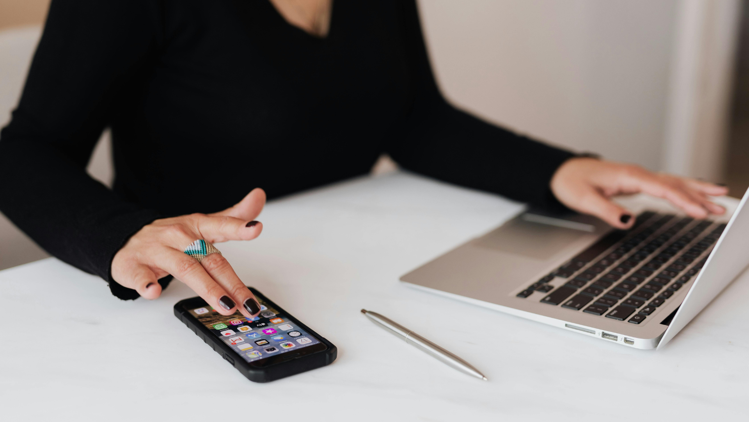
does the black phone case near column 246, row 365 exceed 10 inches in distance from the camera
yes
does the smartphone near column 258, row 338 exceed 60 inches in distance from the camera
no
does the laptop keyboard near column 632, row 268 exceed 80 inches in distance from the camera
no
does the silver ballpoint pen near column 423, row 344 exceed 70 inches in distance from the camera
no
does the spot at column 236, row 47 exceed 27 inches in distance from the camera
yes
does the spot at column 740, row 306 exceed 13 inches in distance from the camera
yes
